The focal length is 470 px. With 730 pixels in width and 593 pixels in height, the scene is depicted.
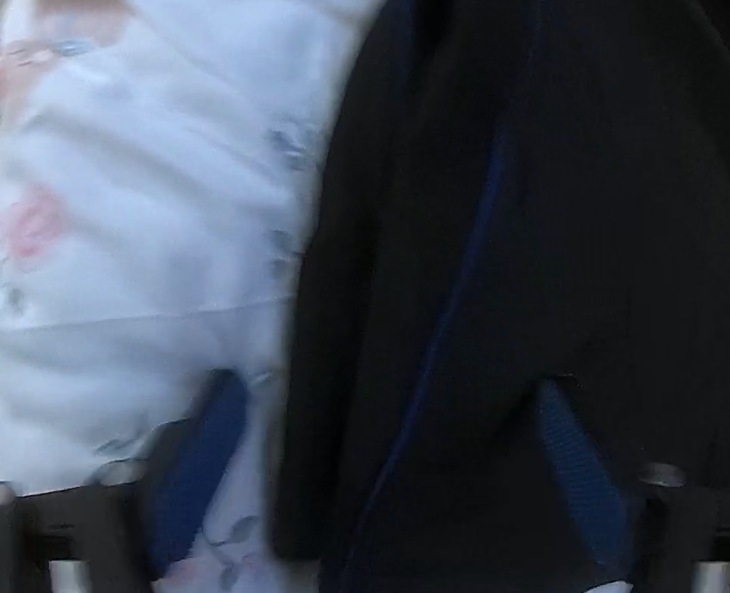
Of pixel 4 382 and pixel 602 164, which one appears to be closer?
pixel 4 382

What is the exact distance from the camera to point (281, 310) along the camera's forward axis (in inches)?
4.60

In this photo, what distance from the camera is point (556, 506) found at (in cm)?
13.2

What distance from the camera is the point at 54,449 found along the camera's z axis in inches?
3.65

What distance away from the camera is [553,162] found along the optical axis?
0.12 meters

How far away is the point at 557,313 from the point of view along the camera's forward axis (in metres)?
0.13

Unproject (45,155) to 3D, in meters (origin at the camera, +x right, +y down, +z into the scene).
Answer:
(-0.080, -0.033, 0.093)

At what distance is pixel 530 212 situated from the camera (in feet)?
0.40

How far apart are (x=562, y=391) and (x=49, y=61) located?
163 mm

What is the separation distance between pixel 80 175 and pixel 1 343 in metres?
0.05

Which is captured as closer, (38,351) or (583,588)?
(38,351)

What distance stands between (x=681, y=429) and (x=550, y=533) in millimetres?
73

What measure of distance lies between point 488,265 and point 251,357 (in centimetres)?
6.5

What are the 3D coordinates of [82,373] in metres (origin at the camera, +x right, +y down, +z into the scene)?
(-0.067, 0.019, 0.096)

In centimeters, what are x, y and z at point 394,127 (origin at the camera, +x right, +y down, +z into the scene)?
(0.7, -4.3, 11.5)

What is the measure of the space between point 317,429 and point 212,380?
2.9cm

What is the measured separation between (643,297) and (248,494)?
0.452ft

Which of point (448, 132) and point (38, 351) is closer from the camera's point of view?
point (38, 351)

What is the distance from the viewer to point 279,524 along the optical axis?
4.43 inches

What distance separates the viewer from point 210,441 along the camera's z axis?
0.09 m

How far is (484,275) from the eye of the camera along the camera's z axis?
0.387 feet
